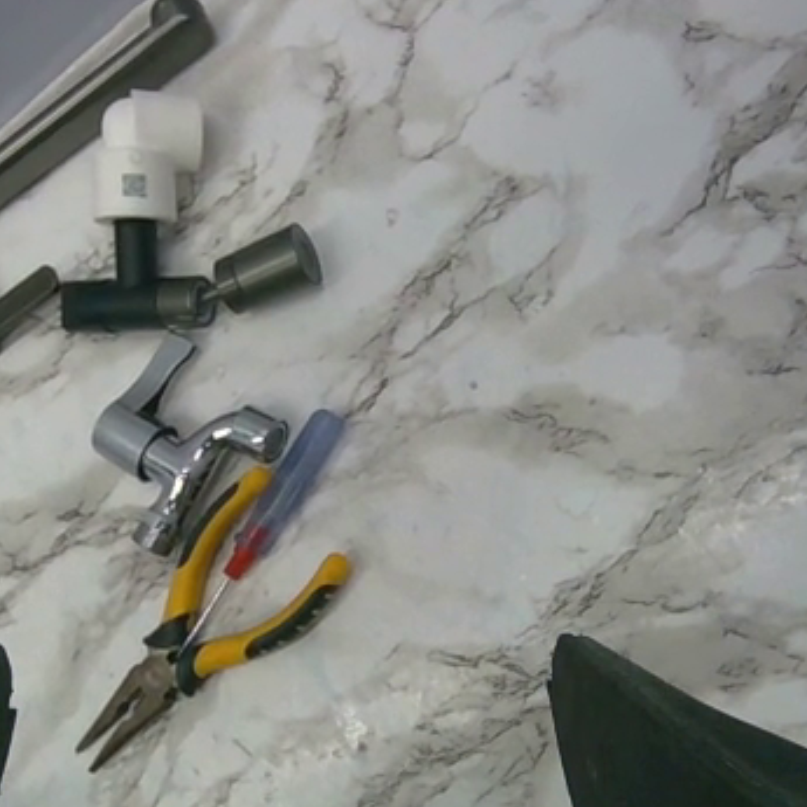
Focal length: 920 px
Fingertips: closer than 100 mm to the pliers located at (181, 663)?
no
